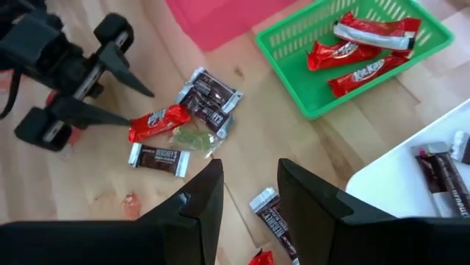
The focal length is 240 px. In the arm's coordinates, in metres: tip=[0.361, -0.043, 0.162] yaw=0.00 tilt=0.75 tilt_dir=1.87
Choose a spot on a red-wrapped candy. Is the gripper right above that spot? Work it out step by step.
Red-wrapped candy: at (346, 52)
Going straight down, the gripper lands at: (284, 199)
Offset right in the picture ≈ 0.083 m
Offset up in the picture ≈ 0.159 m
Picture right, in the arm's axes = (cos(yaw), sin(yaw)) = (cos(0.00), sin(0.00)) = (1.000, 0.000)
Picture up, in the arm's axes = (-sin(yaw), cos(yaw)) = (0.000, 1.000)
Move = offset right × picture right + offset up × picture up = 0.083 × (1.000, 0.000) + 0.159 × (0.000, 1.000) = (0.083, 0.159) m
Goal = tip + move = (0.361, -0.043) + (0.083, 0.159) = (0.444, 0.116) m
Length of the move = √(0.083² + 0.159²) = 0.179 m
Lined up (within 0.02 m)? 0.179 ≥ 0.02, so no
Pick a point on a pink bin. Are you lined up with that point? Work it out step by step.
Pink bin: at (213, 20)
Going straight down, the gripper lands at: (284, 199)
Offset right in the picture ≈ -0.067 m
Offset up in the picture ≈ 0.206 m
Picture right, in the arm's axes = (cos(yaw), sin(yaw)) = (cos(0.00), sin(0.00)) = (1.000, 0.000)
Picture up, in the arm's axes = (-sin(yaw), cos(yaw)) = (0.000, 1.000)
Move = offset right × picture right + offset up × picture up = -0.067 × (1.000, 0.000) + 0.206 × (0.000, 1.000) = (-0.067, 0.206) m
Goal = tip + move = (0.361, -0.043) + (-0.067, 0.206) = (0.294, 0.163) m
Length of the move = √((-0.067)² + 0.206²) = 0.217 m
Lined up (within 0.02 m)? 0.217 ≥ 0.02, so no
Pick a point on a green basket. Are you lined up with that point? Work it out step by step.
Green basket: at (284, 40)
Going straight down, the gripper lands at: (284, 199)
Offset right in the picture ≈ 0.015 m
Offset up in the picture ≈ 0.175 m
Picture right, in the arm's axes = (cos(yaw), sin(yaw)) = (cos(0.00), sin(0.00)) = (1.000, 0.000)
Picture up, in the arm's axes = (-sin(yaw), cos(yaw)) = (0.000, 1.000)
Move = offset right × picture right + offset up × picture up = 0.015 × (1.000, 0.000) + 0.175 × (0.000, 1.000) = (0.015, 0.175) m
Goal = tip + move = (0.361, -0.043) + (0.015, 0.175) = (0.376, 0.132) m
Length of the move = √(0.015² + 0.175²) = 0.176 m
Lined up (within 0.02 m)? 0.176 ≥ 0.02, so no
